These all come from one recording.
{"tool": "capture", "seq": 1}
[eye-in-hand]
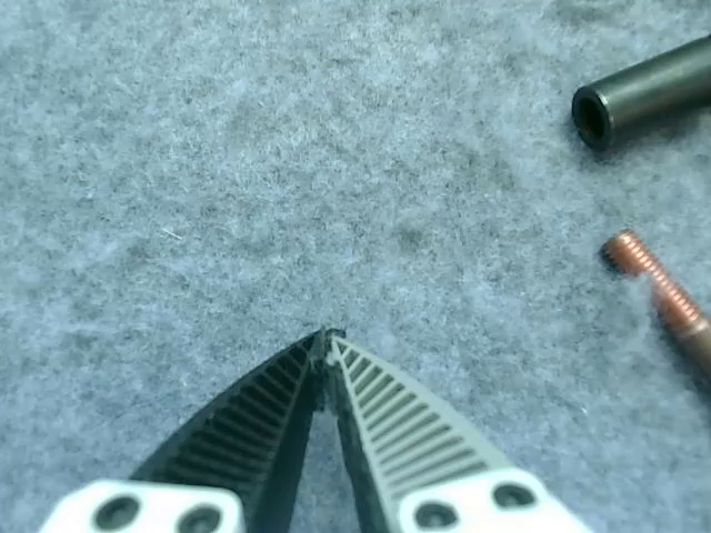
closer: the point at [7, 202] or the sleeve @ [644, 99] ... sleeve @ [644, 99]
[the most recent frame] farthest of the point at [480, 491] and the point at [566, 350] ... point at [566, 350]
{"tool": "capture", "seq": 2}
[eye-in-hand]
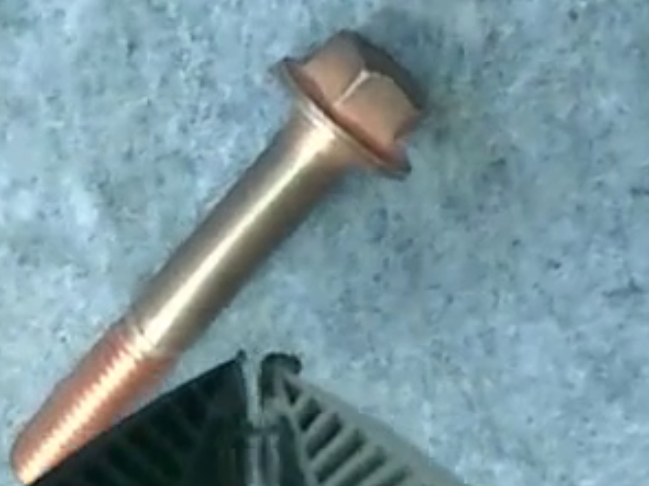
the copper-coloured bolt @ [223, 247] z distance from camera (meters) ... 0.12
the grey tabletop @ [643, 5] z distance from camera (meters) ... 0.13
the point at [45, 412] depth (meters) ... 0.14
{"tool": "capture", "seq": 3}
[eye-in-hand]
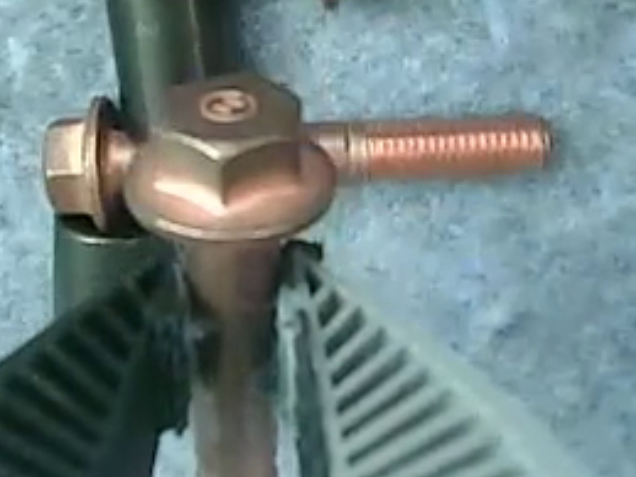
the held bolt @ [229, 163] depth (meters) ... 0.11
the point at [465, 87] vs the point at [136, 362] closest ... point at [136, 362]
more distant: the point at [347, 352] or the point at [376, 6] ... point at [376, 6]
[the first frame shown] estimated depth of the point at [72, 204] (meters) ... 0.15
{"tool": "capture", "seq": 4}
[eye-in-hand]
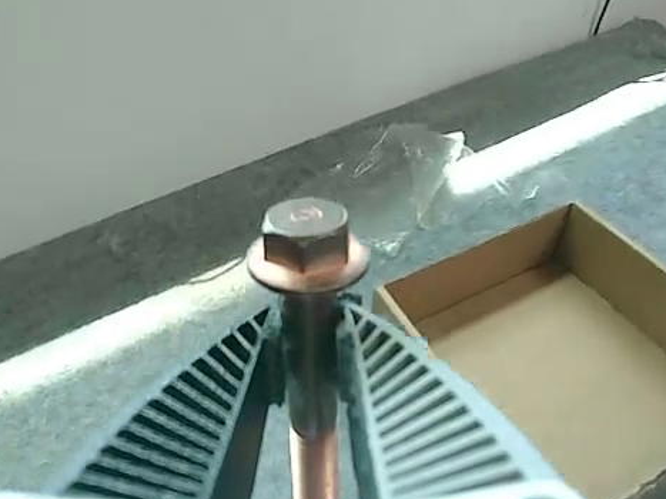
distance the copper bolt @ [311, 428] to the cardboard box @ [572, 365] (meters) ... 0.30
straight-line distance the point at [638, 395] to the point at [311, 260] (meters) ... 0.33
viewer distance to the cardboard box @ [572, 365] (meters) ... 0.39
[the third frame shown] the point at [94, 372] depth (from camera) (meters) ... 0.11
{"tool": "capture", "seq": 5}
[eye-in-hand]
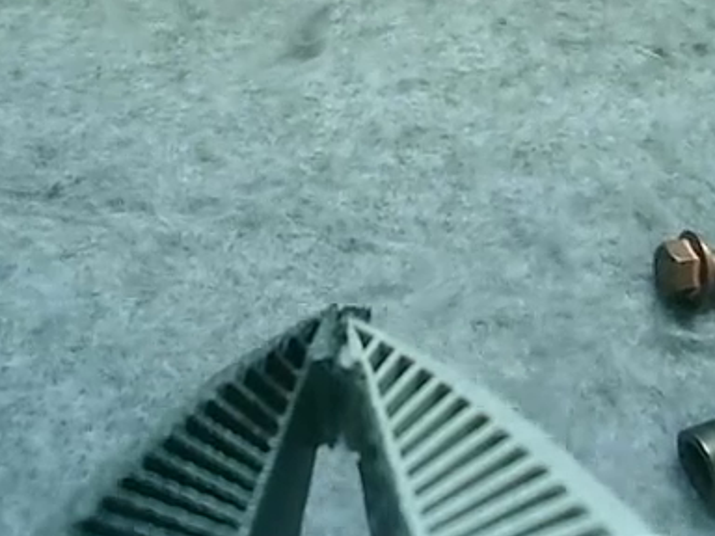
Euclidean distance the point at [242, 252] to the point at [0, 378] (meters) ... 0.07
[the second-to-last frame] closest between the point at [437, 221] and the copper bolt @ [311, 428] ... copper bolt @ [311, 428]
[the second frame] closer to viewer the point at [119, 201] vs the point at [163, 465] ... point at [163, 465]
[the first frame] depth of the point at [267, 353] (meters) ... 0.14
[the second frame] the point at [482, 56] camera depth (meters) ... 0.13
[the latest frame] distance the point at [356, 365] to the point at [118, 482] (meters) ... 0.04
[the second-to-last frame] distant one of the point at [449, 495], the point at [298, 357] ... point at [298, 357]
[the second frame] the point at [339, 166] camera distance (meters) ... 0.12
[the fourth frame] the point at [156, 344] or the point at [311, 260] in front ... point at [311, 260]
